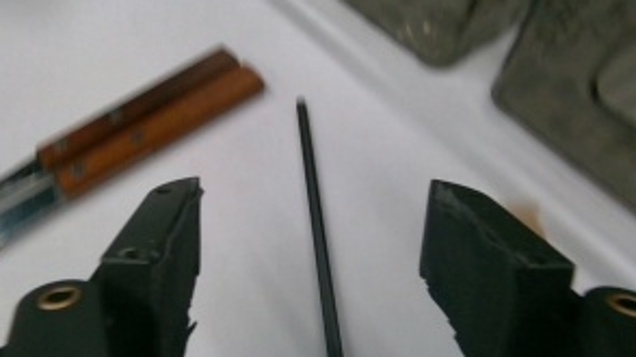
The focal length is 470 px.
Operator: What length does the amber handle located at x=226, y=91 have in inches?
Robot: approx. 3.8 inches
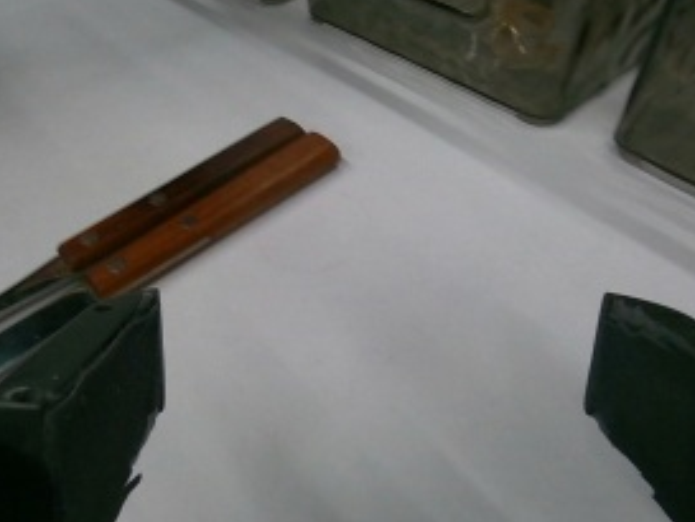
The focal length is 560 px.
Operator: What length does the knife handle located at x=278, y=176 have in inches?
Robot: approx. 3.7 inches
